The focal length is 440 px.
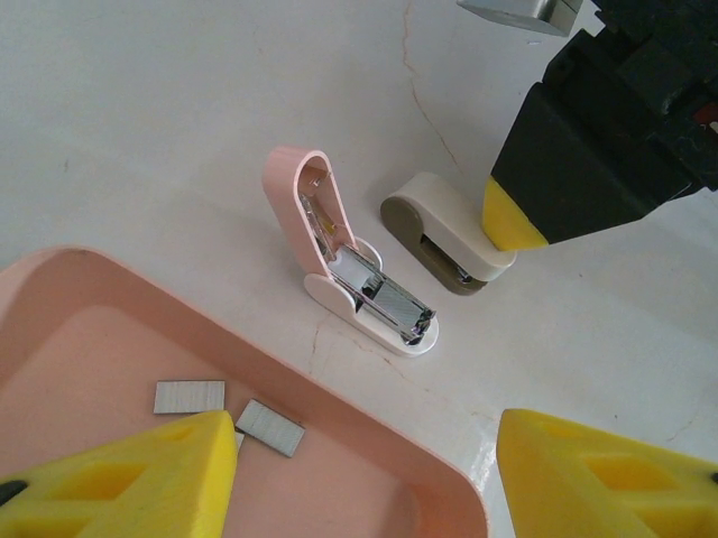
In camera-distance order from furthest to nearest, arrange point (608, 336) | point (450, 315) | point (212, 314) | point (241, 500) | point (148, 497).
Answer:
point (608, 336) → point (450, 315) → point (212, 314) → point (241, 500) → point (148, 497)

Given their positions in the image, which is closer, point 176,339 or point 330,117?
point 176,339

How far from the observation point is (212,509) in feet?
0.267

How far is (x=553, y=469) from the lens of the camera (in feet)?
0.221

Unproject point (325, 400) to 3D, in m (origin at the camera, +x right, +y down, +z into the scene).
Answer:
(-0.012, 0.047, 0.157)

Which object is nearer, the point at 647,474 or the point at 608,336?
the point at 647,474

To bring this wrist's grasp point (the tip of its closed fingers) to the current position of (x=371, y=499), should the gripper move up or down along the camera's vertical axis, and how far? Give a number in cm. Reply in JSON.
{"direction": "down", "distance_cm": 6.0}

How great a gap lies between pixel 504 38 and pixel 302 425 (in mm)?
300

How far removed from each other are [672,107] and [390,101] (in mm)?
167

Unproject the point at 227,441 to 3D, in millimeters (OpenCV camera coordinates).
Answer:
(-27, 35, 89)

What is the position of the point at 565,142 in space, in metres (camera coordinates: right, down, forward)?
(0.071, -0.043, 0.151)

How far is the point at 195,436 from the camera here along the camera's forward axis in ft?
0.257

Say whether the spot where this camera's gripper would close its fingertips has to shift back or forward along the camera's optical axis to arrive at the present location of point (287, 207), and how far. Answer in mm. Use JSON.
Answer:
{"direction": "forward", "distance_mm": 65}

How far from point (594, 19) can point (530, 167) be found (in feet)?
0.942

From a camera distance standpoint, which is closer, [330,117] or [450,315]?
[450,315]

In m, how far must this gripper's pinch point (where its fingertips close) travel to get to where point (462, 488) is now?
0.081

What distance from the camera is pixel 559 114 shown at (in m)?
0.151

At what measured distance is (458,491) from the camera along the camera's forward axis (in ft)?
0.516

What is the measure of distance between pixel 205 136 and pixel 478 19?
22.3 cm

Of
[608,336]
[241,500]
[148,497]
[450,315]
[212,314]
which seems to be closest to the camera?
[148,497]

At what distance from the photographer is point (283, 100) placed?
245 mm

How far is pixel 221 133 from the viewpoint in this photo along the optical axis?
0.227m

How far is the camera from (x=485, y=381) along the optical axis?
213 millimetres

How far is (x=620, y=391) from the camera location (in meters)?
0.231

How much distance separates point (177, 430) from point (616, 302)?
0.251 meters

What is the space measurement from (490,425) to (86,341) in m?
0.178

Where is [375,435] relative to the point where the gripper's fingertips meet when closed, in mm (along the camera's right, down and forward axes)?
(4, 26, 67)
